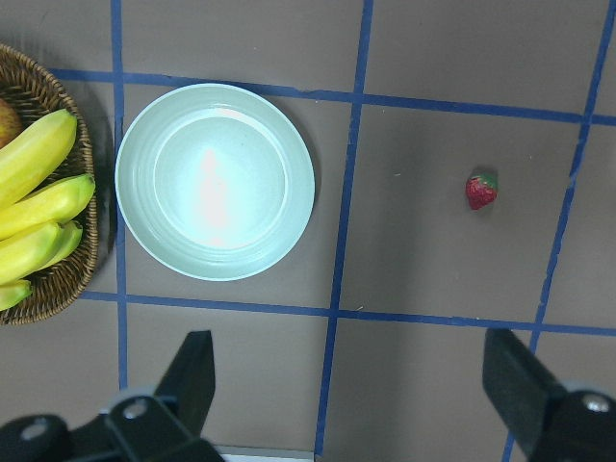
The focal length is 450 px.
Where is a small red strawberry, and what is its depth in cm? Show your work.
Location: (482, 188)
Endpoints: (481, 174), (481, 207)
Apparent size = 207 - 174 = 33 px
Physical size ≈ 3.4 cm
Depth = focal length × physical size / apparent size = 450 × 3.4 / 33 = 46.4 cm
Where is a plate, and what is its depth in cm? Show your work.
Location: (215, 173)
Endpoints: (115, 182), (314, 182)
Apparent size = 314 - 115 = 199 px
Physical size ≈ 19.6 cm
Depth = focal length × physical size / apparent size = 450 × 19.6 / 199 = 44.3 cm
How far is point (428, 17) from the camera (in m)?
0.435
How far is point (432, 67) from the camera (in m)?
0.447
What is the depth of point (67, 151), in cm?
41.3
